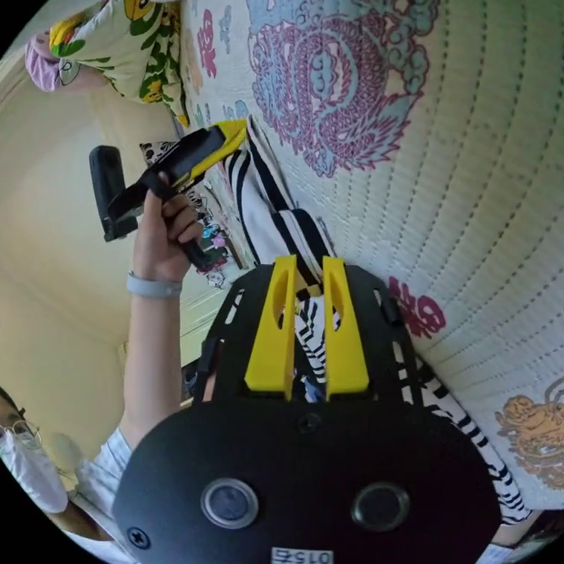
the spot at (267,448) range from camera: 1.7in
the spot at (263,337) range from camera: 3.0in
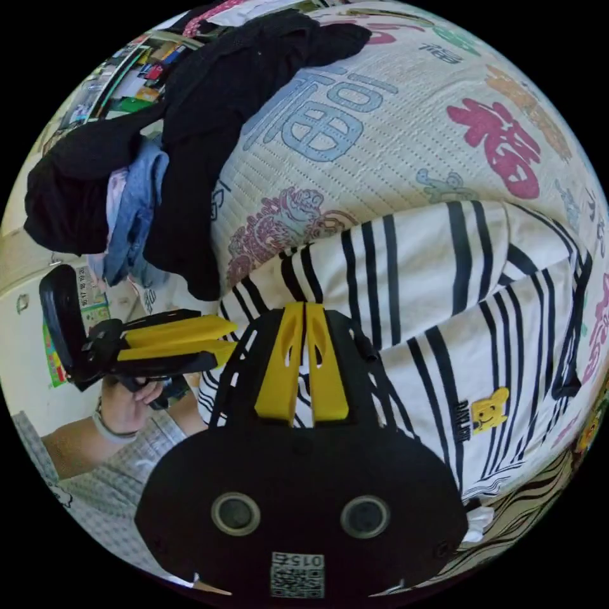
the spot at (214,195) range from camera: 6.3in
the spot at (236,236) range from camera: 6.4in
